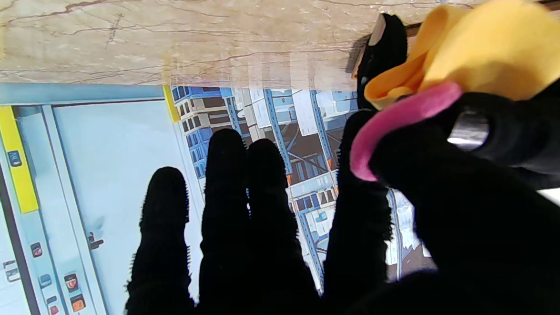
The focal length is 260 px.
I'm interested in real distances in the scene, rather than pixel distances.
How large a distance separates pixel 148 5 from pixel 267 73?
10.11 inches

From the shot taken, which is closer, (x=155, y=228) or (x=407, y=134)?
(x=407, y=134)

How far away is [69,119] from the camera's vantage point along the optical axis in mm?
365

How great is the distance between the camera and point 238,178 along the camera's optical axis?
0.380 feet

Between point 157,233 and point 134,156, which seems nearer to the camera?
point 157,233

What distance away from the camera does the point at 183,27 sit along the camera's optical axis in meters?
0.250

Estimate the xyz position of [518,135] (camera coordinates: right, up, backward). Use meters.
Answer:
(0.083, 0.008, -0.091)

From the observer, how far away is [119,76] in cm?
35.7

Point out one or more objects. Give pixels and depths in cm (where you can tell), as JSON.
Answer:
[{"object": "yellow cloth wrap", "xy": [490, 46], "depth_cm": 9.0}, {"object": "pink band", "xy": [395, 120]}]

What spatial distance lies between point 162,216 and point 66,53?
0.267 metres

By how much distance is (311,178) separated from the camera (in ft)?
2.101

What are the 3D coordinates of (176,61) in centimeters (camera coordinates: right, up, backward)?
(-13.5, 12.5, -33.3)

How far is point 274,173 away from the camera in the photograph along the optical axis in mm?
120

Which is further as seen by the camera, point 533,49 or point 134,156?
point 134,156

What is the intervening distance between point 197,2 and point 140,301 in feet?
0.704

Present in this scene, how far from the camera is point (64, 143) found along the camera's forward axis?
359 mm

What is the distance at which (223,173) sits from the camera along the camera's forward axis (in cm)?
11.4

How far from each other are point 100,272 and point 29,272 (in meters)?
0.078
